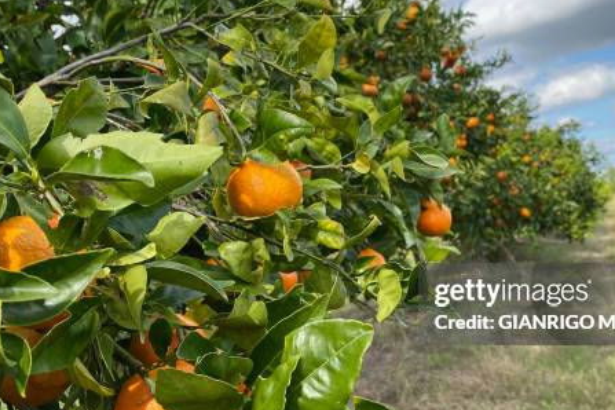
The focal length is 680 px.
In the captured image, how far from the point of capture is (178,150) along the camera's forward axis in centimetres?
53

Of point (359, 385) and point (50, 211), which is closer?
point (50, 211)

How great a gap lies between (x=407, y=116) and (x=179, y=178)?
136 inches

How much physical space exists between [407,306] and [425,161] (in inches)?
10.3

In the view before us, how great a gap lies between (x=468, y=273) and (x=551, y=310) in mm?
1265

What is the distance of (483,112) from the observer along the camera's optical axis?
489cm

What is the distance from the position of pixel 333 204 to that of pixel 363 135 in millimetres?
132

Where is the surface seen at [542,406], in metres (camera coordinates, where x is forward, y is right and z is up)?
(3.48, 1.22, -1.05)

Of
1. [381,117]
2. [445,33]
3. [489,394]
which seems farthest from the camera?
[445,33]

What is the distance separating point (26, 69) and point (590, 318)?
4.65 metres

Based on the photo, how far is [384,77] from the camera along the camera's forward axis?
4.25 metres

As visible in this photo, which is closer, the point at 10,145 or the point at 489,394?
the point at 10,145

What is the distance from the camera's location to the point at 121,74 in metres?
1.47

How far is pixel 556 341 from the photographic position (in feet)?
15.9

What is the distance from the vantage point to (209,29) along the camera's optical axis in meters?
1.27

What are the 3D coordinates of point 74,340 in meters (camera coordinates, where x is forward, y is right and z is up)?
(0.53, -0.18, -0.10)

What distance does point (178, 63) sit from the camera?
3.03 ft

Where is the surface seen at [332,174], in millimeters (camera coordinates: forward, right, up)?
(1184, 43, 54)

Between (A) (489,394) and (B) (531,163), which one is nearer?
(A) (489,394)

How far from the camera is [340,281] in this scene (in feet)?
3.23

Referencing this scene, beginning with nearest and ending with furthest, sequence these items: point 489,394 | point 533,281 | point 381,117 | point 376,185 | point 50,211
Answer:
1. point 50,211
2. point 381,117
3. point 376,185
4. point 489,394
5. point 533,281

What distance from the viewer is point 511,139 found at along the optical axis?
6760 mm

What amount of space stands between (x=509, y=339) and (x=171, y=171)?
4.83m
